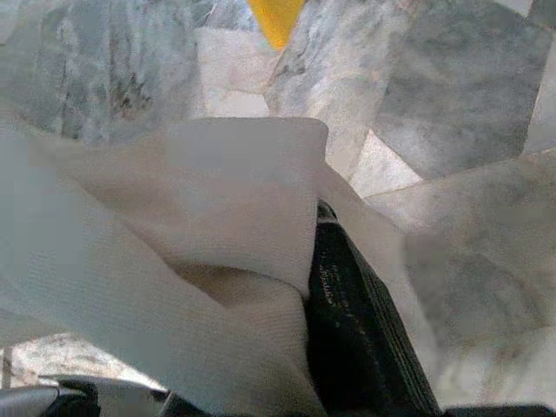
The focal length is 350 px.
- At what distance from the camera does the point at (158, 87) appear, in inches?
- Close to 40.5 in.
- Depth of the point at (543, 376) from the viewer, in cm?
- About 57.6 cm.
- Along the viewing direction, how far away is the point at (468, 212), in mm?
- Approximately 688 mm.
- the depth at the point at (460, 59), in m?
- It's about 0.801 m away.
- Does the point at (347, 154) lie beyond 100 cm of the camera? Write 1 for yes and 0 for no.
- 0
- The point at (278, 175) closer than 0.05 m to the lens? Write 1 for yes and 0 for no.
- 0
